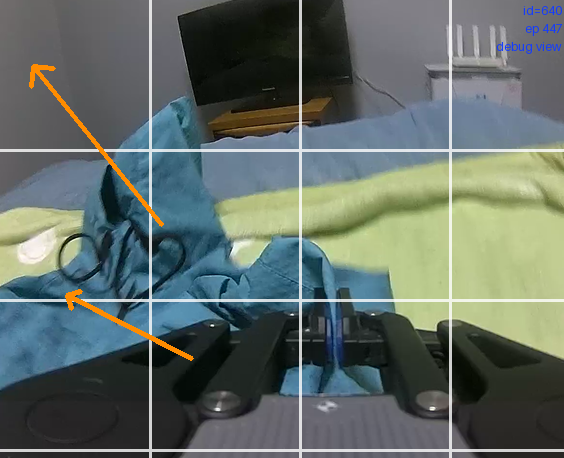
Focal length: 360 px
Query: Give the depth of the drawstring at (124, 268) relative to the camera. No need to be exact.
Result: Close to 42 cm.
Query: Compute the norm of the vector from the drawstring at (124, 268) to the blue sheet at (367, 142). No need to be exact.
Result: They're about 48 cm apart.
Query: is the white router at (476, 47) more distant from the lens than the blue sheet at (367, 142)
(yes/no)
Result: Yes.
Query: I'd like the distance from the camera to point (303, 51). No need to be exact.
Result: Roughly 145 cm.
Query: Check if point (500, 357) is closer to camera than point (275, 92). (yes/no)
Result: Yes.
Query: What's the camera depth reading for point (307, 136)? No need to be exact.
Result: Approximately 75 cm.
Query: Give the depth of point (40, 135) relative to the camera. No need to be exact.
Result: Depth: 193 cm.
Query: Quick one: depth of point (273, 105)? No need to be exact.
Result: 161 cm or so.
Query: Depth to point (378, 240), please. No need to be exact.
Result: It's roughly 38 cm from the lens.
